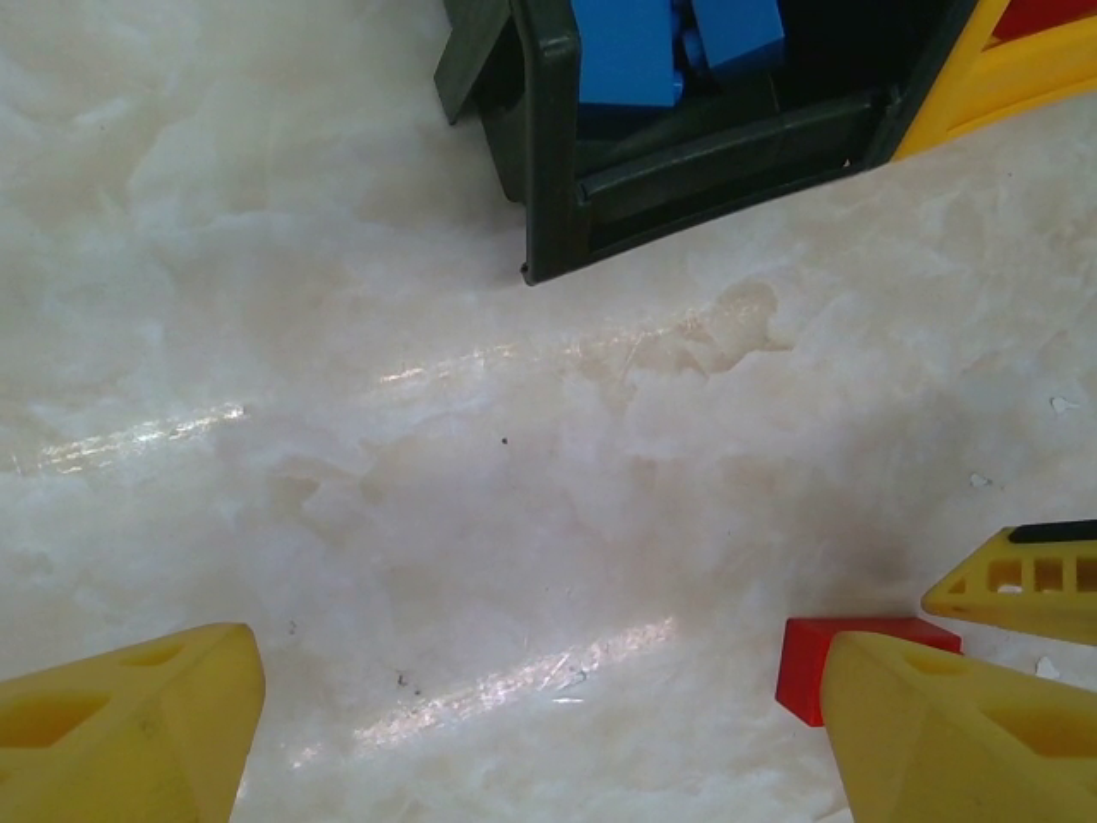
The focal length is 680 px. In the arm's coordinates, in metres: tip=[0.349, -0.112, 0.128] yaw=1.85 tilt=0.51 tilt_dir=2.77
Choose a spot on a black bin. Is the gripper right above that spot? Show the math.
Black bin: at (686, 162)
Where the gripper would land: (417, 512)
Error right in the image ≈ 0.061 m
Error up in the image ≈ 0.095 m
Image right, in the arm's axes = (cos(yaw), sin(yaw)) = (cos(1.85), sin(1.85)) = (-0.276, 0.961)
Image up, in the arm's axes = (-sin(yaw), cos(yaw)) = (-0.961, -0.276)
Move = error right × image right + error up × image up = 0.061 × (-0.276, 0.961) + 0.095 × (-0.961, -0.276) = (-0.108, 0.032) m
Goal = tip + move = (0.349, -0.112) + (-0.108, 0.032) = (0.241, -0.080) m
Length of the move = √((-0.108)² + 0.032²) = 0.113 m
Lined up (within 0.02 m)? 0.113 ≥ 0.02, so no
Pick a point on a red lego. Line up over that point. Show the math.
Red lego: at (803, 669)
Where the gripper would land: (417, 512)
Error right in the image ≈ 0.132 m
Error up in the image ≈ -0.062 m
Image right, in the arm's axes = (cos(yaw), sin(yaw)) = (cos(1.85), sin(1.85)) = (-0.276, 0.961)
Image up, in the arm's axes = (-sin(yaw), cos(yaw)) = (-0.961, -0.276)
Move = error right × image right + error up × image up = 0.132 × (-0.276, 0.961) + (-0.062) × (-0.961, -0.276) = (0.023, 0.144) m
Goal = tip + move = (0.349, -0.112) + (0.023, 0.144) = (0.372, 0.032) m
Length of the move = √(0.023² + 0.144²) = 0.146 m
Lined up to begin with (within 0.02 m)? 0.146 ≥ 0.02, so no
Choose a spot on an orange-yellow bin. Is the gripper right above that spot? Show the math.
Orange-yellow bin: at (1012, 78)
Where the gripper would land: (417, 512)
Error right in the image ≈ 0.172 m
Error up in the image ≈ 0.132 m
Image right, in the arm's axes = (cos(yaw), sin(yaw)) = (cos(1.85), sin(1.85)) = (-0.276, 0.961)
Image up, in the arm's axes = (-sin(yaw), cos(yaw)) = (-0.961, -0.276)
Move = error right × image right + error up × image up = 0.172 × (-0.276, 0.961) + 0.132 × (-0.961, -0.276) = (-0.174, 0.129) m
Goal = tip + move = (0.349, -0.112) + (-0.174, 0.129) = (0.175, 0.017) m
Length of the move = √((-0.174)² + 0.129²) = 0.217 m
Lined up (within 0.02 m)? 0.217 ≥ 0.02, so no
